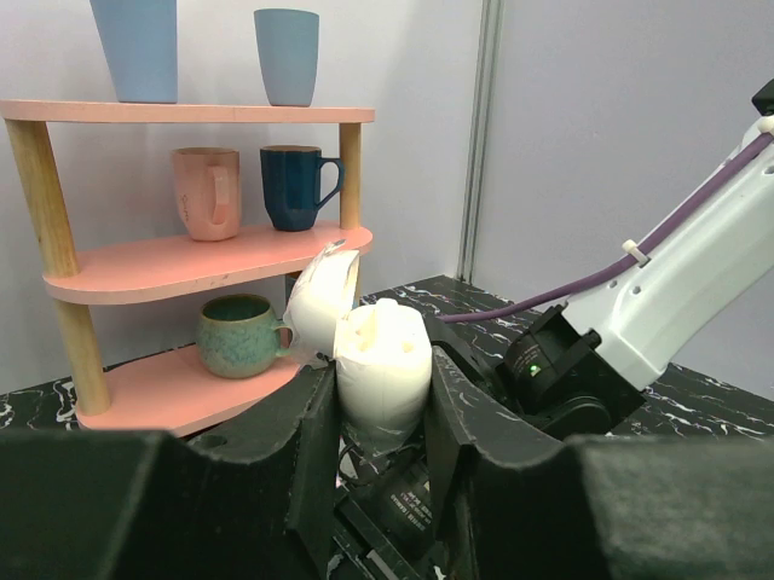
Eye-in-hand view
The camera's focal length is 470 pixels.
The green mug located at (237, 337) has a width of 102 mm.
